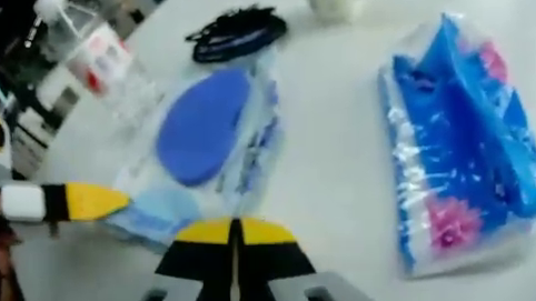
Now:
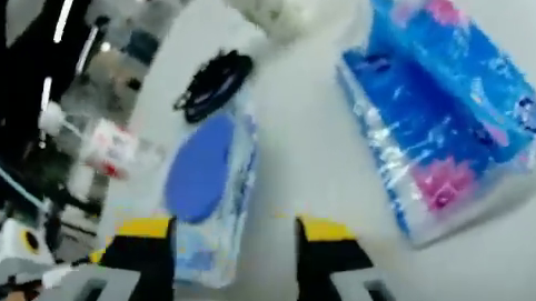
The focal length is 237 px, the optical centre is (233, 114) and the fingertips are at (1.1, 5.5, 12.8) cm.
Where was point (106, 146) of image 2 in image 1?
[97, 52]
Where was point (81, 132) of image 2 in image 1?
[77, 30]
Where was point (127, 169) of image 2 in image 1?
[109, 85]
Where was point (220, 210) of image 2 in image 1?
[220, 180]
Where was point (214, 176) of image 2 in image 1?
[218, 139]
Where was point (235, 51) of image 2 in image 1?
[270, 9]
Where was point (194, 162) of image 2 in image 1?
[195, 115]
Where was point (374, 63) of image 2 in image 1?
[418, 81]
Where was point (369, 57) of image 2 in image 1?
[417, 72]
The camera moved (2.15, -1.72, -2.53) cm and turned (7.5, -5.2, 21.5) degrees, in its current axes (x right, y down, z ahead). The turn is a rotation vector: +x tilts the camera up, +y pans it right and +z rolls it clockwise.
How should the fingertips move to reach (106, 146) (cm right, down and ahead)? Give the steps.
Match in image 1: (97, 52)
Lens distortion: too large to triangulate
Depth ≈ 21.8 cm
Right of the camera ≈ -13.2 cm
Down from the camera ≈ 3.3 cm
Offset = (right, down, depth) - fingertips = (-13.2, 3.3, 21.8) - (1.1, 5.5, 12.8) = (-14.3, -2.2, 9.0) cm
Is that point where the fingertips would close? no
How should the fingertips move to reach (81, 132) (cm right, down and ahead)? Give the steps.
Match in image 1: (77, 30)
Lens distortion: too large to triangulate
Depth ≈ 20.8 cm
Right of the camera ≈ -15.7 cm
Down from the camera ≈ 1.9 cm
Offset = (right, down, depth) - fingertips = (-15.7, 1.9, 20.8) - (1.1, 5.5, 12.8) = (-16.8, -3.6, 8.0) cm
Is that point where the fingertips would close? no
